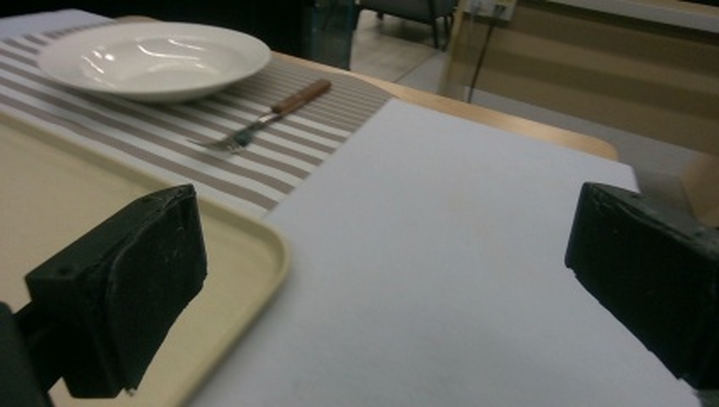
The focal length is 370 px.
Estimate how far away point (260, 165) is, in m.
0.301
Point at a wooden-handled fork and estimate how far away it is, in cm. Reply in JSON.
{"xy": [270, 112], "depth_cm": 36.6}
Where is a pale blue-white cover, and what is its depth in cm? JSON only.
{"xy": [440, 255], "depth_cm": 24.3}
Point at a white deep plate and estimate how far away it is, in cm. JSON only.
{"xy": [155, 56], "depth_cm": 42.8}
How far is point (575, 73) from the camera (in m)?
1.316
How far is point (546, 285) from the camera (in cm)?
23.2
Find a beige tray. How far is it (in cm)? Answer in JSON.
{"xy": [85, 221], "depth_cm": 22.9}
